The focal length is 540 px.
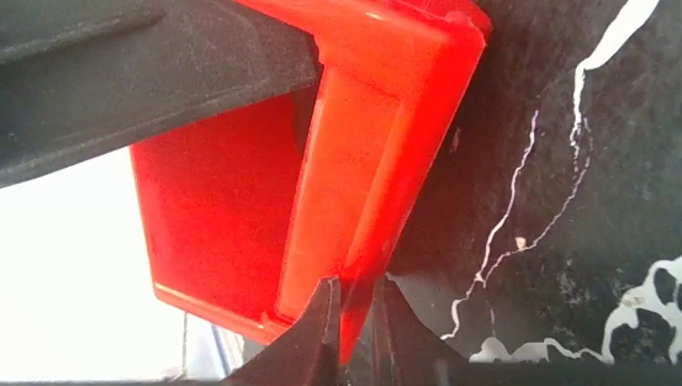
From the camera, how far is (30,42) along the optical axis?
0.112 metres

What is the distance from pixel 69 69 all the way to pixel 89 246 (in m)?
0.492

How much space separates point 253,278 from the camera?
0.611ft

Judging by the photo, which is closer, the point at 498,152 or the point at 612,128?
the point at 612,128

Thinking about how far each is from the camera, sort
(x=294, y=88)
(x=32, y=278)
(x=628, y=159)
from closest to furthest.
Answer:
(x=628, y=159) < (x=294, y=88) < (x=32, y=278)

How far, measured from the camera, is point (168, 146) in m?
0.189

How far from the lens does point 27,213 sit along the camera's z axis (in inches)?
20.23

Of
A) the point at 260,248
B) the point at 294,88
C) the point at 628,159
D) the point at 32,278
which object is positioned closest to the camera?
the point at 628,159

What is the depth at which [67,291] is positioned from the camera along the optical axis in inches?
22.70

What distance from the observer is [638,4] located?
0.327 feet

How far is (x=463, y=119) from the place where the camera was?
0.150 m

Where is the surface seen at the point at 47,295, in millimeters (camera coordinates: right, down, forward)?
(-308, 108, 569)

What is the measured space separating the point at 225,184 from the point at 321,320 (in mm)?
102

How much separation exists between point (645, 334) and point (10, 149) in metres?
0.136

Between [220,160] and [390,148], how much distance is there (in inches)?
3.94

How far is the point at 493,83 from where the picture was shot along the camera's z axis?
137mm

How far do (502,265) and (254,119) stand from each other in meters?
0.114

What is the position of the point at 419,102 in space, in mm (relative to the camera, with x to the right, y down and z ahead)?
(16, -18, 106)

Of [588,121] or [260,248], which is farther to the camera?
[260,248]

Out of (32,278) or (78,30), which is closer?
(78,30)

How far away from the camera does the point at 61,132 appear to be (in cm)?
11.9

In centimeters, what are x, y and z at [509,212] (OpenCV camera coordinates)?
(4.3, 0.5, 13.4)
